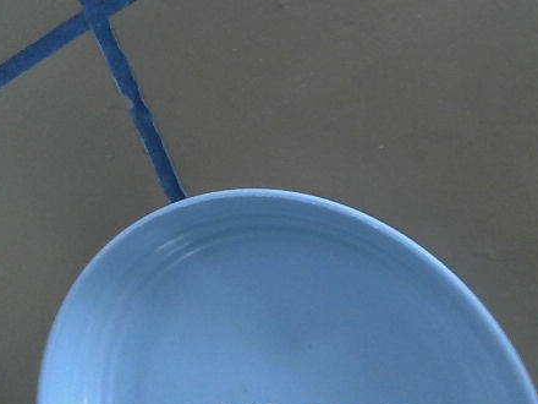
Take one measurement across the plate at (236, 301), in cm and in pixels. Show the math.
Actual span: about 15.7 cm
Opposite edges: (60, 310), (486, 310)
Span in pixels = 486 - 60 = 426 px
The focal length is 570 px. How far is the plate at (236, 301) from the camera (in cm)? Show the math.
Depth = focal length * actual span / span in pixels = 570 * 15.7 / 426 = 21.0 cm
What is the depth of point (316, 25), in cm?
22.2
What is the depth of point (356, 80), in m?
0.217
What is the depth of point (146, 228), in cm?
21.3
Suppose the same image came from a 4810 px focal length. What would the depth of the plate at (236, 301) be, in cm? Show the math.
Depth = focal length * actual span / span in pixels = 4810 * 15.7 / 426 = 177.3 cm
